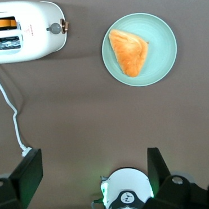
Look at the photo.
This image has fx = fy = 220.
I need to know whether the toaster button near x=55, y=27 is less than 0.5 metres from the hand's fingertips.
yes

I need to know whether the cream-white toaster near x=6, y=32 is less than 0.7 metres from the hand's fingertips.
yes

